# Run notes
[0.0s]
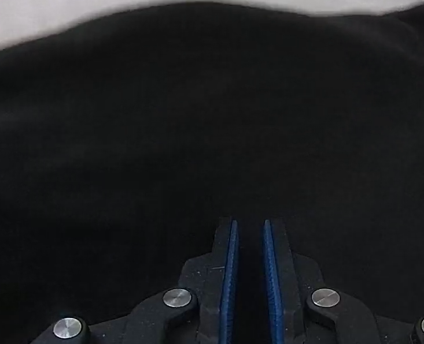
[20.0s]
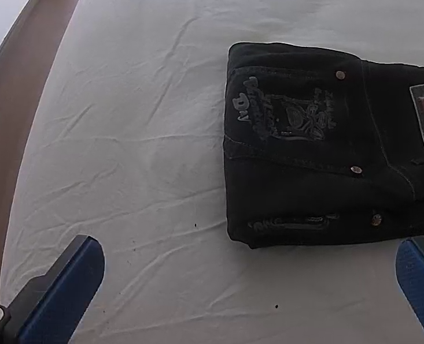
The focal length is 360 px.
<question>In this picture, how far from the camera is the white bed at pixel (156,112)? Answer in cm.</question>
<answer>Approximately 35.6cm.</answer>
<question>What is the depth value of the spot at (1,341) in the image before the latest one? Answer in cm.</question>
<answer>It's about 10.6cm away.</answer>
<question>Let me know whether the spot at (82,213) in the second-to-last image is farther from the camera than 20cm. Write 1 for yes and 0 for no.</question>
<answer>0</answer>
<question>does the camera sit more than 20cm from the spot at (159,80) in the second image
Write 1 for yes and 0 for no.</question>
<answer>1</answer>
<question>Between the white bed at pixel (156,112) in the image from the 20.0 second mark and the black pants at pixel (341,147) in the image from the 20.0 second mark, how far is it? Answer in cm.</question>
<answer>18.4cm</answer>
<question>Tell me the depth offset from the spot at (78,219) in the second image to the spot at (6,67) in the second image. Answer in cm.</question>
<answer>The spot at (6,67) in the second image is farther by 112.6cm.</answer>
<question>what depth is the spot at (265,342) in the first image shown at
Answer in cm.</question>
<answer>Roughly 11.1cm from the viewpoint.</answer>
